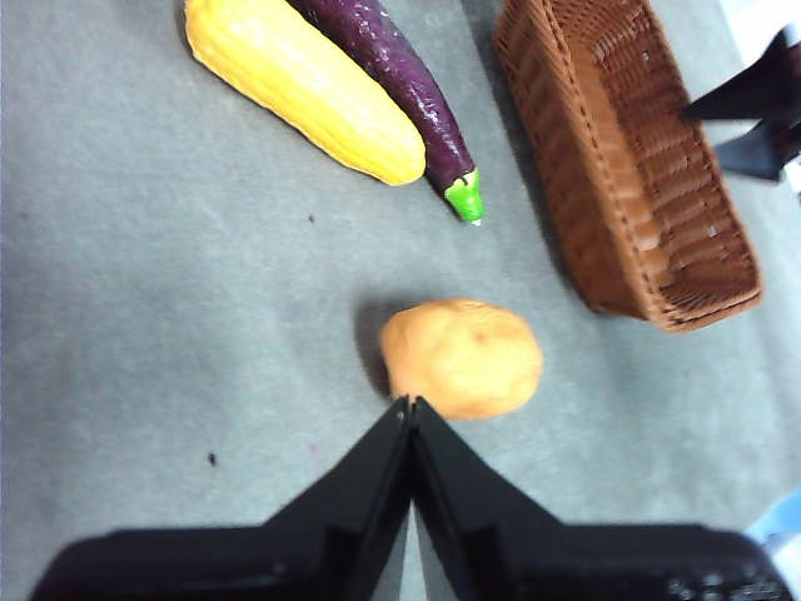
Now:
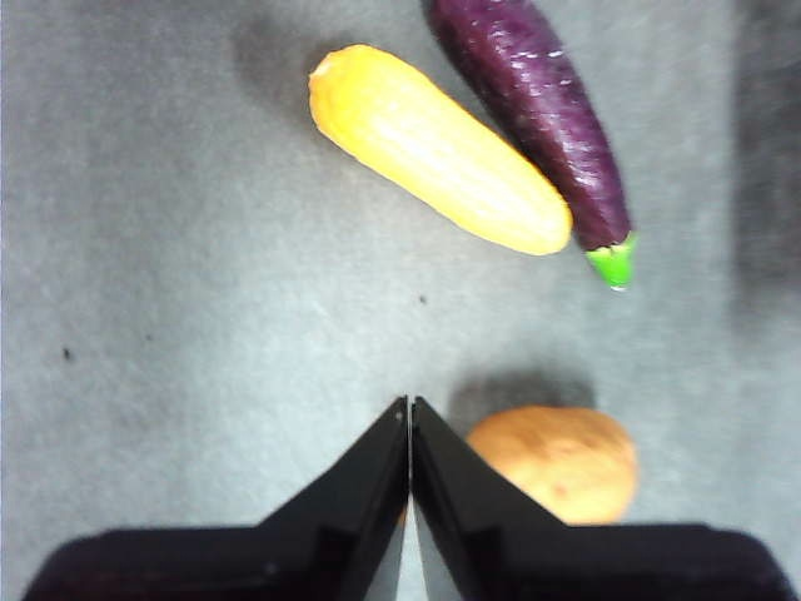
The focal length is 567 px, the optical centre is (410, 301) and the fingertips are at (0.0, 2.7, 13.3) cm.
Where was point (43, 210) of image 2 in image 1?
out of view
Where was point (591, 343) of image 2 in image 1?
[467, 277]
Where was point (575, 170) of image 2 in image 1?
[419, 107]
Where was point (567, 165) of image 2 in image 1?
[412, 103]
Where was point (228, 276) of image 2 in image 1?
[114, 169]
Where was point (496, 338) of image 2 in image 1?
[384, 262]
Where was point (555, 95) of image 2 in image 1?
[390, 41]
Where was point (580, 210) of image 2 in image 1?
[431, 147]
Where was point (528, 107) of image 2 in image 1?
[372, 50]
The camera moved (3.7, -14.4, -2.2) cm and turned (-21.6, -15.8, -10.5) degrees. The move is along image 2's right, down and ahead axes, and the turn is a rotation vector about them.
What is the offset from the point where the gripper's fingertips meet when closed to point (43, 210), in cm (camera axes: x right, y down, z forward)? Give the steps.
In image 1: out of view, so can't triangulate
Depth ≈ 20.9 cm
Right of the camera = (x - centre x) * depth / focal length = (43 - 410) * 20.9 / 567 = -13.5 cm
Down from the camera = (y - centre y) * depth / focal length = (210 - 301) * 20.9 / 567 = -3.4 cm
Offset = (right, down, depth) - fingertips = (-13.5, -3.4, 20.9) - (0.0, 2.7, 13.3) = (-13.5, -6.1, 7.6) cm
Is that point where the fingertips would close? no
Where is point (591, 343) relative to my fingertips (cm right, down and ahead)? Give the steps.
In image 1: (467, 277)
Lens distortion: small
Corrected for the turn = (467, 277) rotated by (21.6, 15.8, 10.5) degrees = (675, 67)
Disparity in y = 67 - 343 = -276 px
Pixels from centre = 67 - 301 = -234 px
Depth = (focal length * move down - pixels from centre * move ahead) / disparity = (567 * (-14.4) - (-234) * (-2.2)) / (-276) = (-8164.8 - 514.8) / (-276) = -8679.6 / (-276) = 31.4 cm
Right of the camera = (x - centre x) * depth / focal length = (591 - 410) * 31.4 / 567 = 10.0 cm
Down from the camera = (y - centre y) * depth / focal length = (343 - 301) * 31.4 / 567 = 2.3 cm
Offset = (right, down, depth) - fingertips = (10.0, 2.3, 31.4) - (0.0, 2.7, 13.3) = (10.0, -0.4, 18.1) cm
Is that point where the fingertips would close? no
